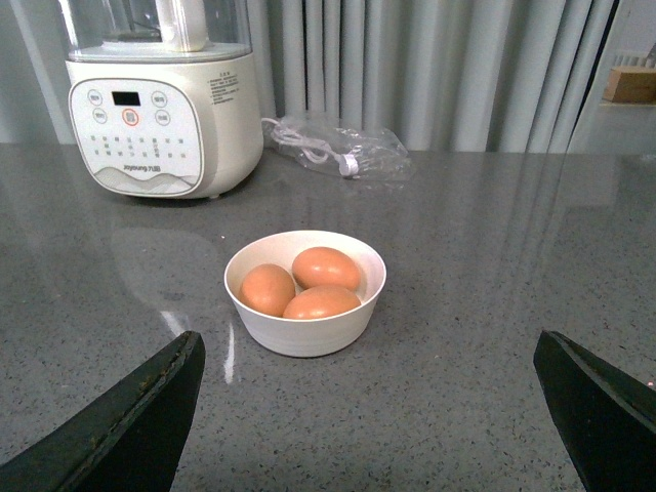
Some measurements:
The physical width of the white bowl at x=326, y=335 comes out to 10.9 cm.
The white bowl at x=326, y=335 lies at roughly 27.0 cm from the camera.
